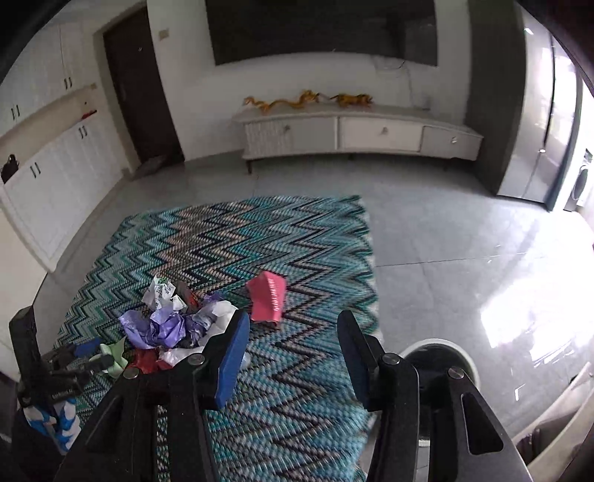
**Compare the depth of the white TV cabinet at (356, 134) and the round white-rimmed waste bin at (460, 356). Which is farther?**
the white TV cabinet

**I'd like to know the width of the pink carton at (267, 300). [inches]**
roughly 1.8 in

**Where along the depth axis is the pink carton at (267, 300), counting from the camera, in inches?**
roughly 10.6 in

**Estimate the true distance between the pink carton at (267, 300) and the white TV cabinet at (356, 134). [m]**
roughly 1.405 m

